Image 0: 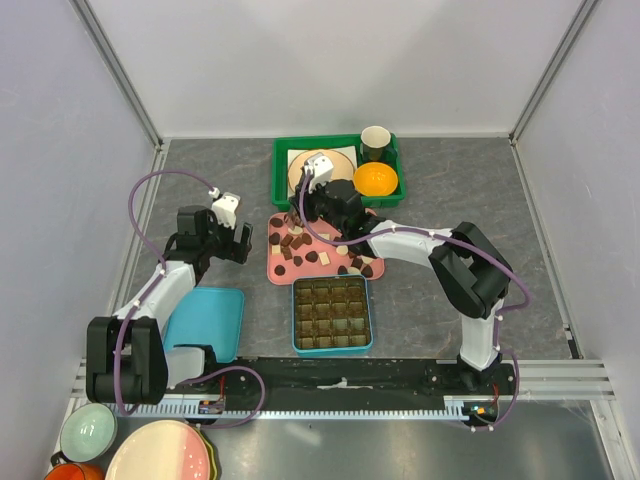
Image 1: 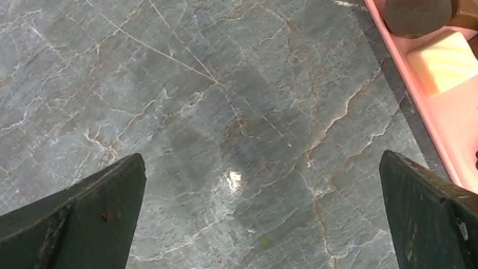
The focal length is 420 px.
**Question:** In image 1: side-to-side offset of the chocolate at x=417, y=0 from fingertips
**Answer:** Around 7.3 cm right.

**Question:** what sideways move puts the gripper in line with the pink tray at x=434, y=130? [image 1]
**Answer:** Close to 8.4 cm right.

